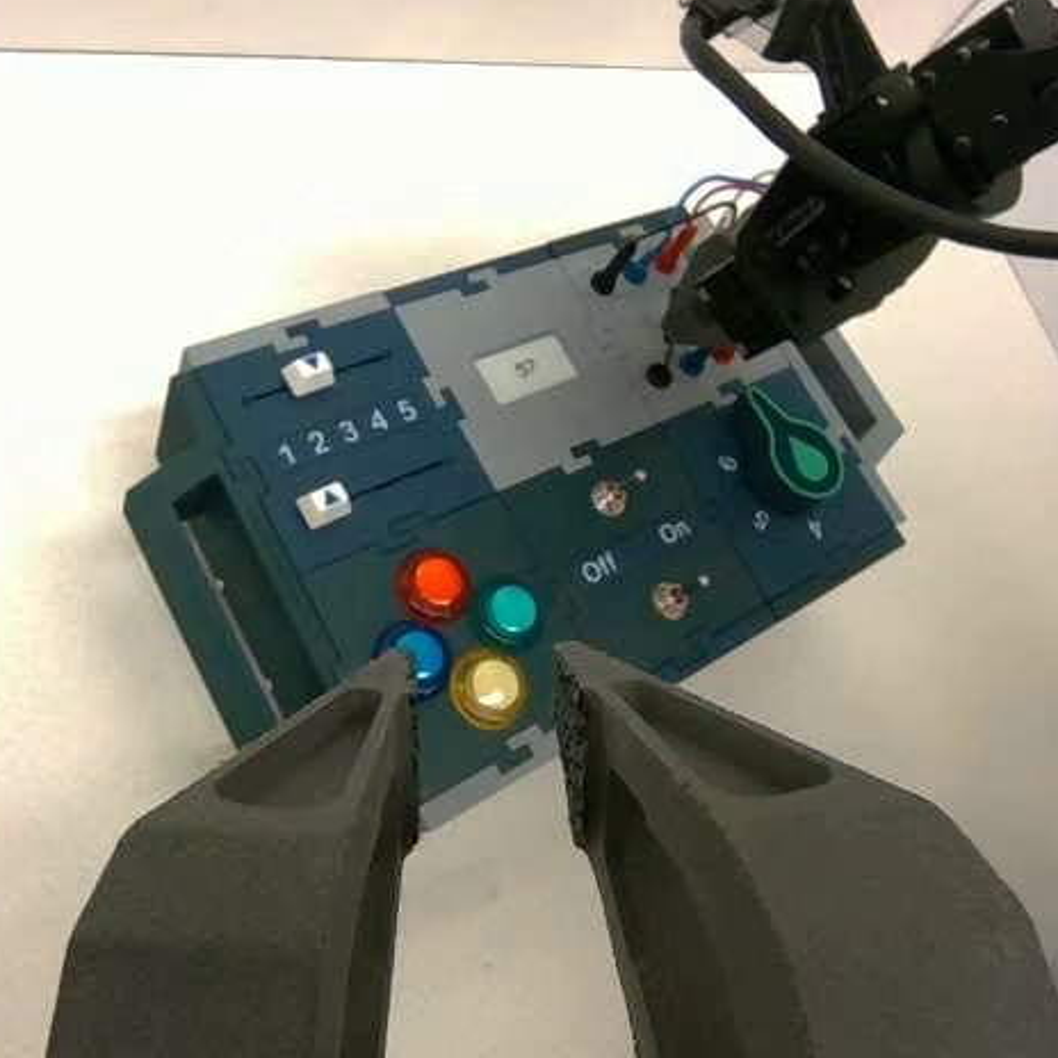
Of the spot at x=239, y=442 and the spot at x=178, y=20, the spot at x=239, y=442 is higher.
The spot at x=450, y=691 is 8.5 centimetres above the tabletop.
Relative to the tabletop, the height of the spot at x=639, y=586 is 8.5 centimetres.
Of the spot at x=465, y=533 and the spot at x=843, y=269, the spot at x=465, y=533 is lower.
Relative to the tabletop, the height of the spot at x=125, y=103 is 0.0 centimetres.
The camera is 45.4 centimetres above the tabletop.
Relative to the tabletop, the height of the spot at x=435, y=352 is 8.4 centimetres.
